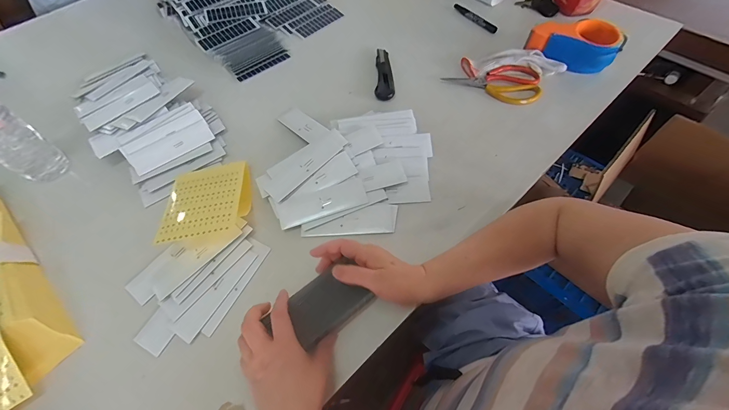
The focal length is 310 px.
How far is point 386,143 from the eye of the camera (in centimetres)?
53.4

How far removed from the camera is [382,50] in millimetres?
668

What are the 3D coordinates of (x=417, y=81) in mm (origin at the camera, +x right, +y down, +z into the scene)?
(106, -246, 624)

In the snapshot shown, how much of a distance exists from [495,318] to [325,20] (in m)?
0.751

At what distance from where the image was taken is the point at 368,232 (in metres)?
0.466

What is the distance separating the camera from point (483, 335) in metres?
0.541

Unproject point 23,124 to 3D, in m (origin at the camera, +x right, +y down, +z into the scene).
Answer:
(-0.541, -0.128, 0.497)

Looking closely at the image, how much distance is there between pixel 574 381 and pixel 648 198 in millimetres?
739

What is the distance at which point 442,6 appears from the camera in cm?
74.3

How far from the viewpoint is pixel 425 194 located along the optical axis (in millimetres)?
496

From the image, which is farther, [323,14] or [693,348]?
[323,14]

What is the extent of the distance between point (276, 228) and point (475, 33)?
61.2 centimetres

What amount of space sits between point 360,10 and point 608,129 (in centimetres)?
76.6

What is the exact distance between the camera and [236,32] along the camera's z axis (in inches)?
27.21

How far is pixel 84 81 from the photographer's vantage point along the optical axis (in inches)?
27.17

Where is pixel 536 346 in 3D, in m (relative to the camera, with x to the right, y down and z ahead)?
(0.165, 0.135, 0.300)

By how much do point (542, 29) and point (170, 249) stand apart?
2.437 feet

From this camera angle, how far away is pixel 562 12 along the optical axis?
71.2cm

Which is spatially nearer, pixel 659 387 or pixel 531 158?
pixel 659 387

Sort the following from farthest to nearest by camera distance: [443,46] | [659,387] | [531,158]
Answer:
1. [443,46]
2. [531,158]
3. [659,387]

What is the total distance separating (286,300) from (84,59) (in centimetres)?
82.0

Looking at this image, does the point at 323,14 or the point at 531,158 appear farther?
the point at 323,14

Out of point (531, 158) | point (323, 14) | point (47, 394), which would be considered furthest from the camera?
point (323, 14)
